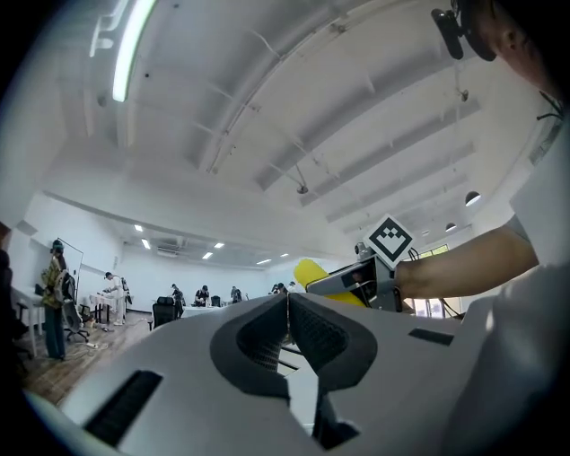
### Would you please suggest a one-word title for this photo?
Gripper

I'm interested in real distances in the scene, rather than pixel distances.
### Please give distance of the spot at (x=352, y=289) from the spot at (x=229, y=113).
7.0 ft

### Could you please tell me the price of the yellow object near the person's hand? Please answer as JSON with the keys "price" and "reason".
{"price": null, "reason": "I'm sorry, but I can't tell the price of the yellow object from the photo."}

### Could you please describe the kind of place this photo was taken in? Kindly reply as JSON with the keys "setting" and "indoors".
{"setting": "a large, bright room with white walls, a white ceiling and several people in the background", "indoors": true}

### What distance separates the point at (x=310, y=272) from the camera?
0.8 ft

